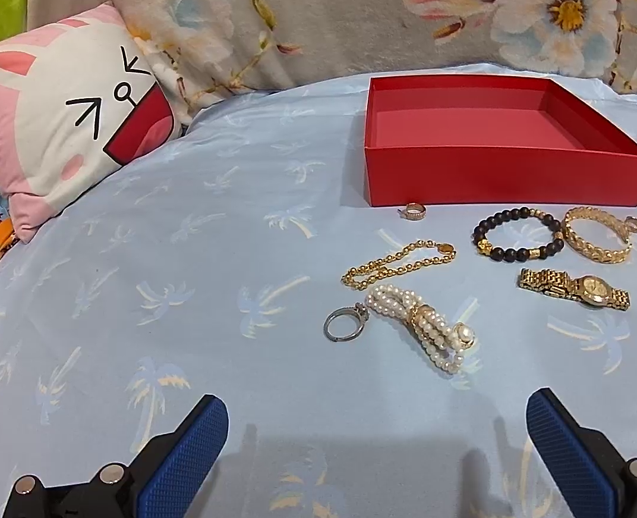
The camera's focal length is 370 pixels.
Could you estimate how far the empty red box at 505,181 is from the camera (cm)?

23.5 centimetres

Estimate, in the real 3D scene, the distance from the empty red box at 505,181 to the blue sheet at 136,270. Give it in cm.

28.5 centimetres

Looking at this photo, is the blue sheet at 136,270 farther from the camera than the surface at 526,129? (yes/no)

No

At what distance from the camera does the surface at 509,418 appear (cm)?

12.5 centimetres

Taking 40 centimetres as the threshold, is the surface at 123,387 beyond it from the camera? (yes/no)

No

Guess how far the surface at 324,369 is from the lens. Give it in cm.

16.5 centimetres

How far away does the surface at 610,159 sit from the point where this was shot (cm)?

20.1 centimetres

